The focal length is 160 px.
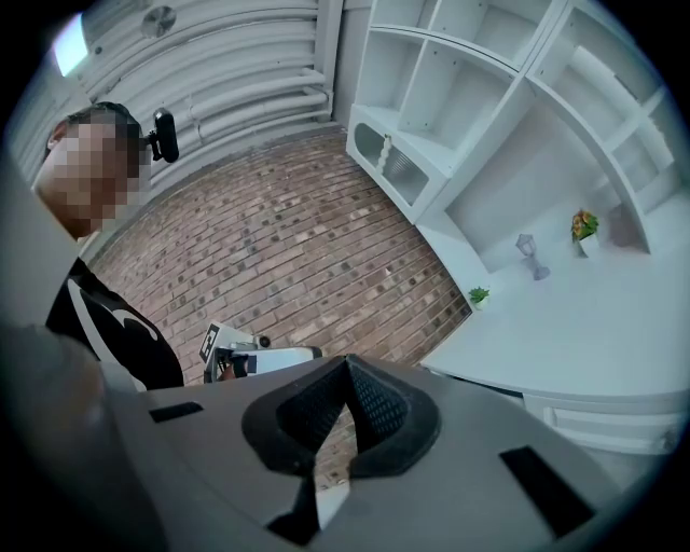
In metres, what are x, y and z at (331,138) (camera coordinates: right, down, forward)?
(-0.131, -1.129, 1.128)

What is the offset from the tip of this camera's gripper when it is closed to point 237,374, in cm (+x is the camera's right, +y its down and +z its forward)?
(-12.6, 6.9, 5.2)

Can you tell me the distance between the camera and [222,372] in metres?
0.162

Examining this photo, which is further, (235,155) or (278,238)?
(235,155)

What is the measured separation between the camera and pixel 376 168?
756mm

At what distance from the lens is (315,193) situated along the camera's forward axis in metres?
0.895

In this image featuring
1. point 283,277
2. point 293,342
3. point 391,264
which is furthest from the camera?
point 391,264

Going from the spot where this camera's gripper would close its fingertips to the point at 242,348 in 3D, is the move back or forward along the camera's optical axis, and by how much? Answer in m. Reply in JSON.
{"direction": "forward", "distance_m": 0.075}

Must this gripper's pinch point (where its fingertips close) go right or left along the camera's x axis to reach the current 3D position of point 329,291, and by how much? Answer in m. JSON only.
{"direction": "left", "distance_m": 0.073}

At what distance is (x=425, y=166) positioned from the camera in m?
0.518

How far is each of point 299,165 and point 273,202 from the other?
363 mm

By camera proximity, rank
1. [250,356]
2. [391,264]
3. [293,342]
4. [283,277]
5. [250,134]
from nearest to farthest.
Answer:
[250,356], [293,342], [283,277], [391,264], [250,134]

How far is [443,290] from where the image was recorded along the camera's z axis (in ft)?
2.616

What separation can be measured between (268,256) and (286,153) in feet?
2.778

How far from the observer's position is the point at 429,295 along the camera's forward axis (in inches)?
30.58

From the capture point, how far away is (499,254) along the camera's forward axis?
2.118ft

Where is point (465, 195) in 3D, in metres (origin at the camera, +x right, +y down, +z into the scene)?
(0.597, -0.399, 0.677)

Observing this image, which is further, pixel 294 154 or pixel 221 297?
pixel 294 154

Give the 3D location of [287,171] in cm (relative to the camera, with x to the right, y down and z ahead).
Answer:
(-39.2, -67.0, 93.5)

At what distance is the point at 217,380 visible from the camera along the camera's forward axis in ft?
0.486

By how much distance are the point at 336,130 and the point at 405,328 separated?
5.382 ft

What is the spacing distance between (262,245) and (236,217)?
0.265 metres

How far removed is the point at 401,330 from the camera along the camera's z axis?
70.5 centimetres

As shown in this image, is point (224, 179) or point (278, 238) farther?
point (224, 179)

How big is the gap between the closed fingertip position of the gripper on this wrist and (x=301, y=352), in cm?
6.1

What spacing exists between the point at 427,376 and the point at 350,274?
27.30 inches

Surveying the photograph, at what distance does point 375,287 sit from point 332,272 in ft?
0.699
